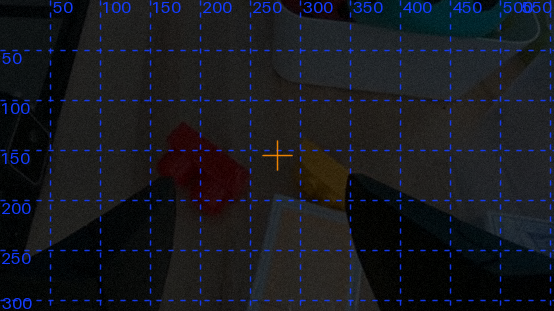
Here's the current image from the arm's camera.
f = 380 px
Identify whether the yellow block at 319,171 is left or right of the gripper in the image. right
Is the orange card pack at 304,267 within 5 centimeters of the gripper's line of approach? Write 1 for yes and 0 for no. 0
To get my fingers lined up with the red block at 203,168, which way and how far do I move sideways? left by 3.1 centimeters
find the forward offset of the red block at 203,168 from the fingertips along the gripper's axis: ~13.7 centimeters
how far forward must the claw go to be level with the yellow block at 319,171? ~14.0 centimeters
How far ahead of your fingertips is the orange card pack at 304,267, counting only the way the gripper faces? ~10.0 centimeters
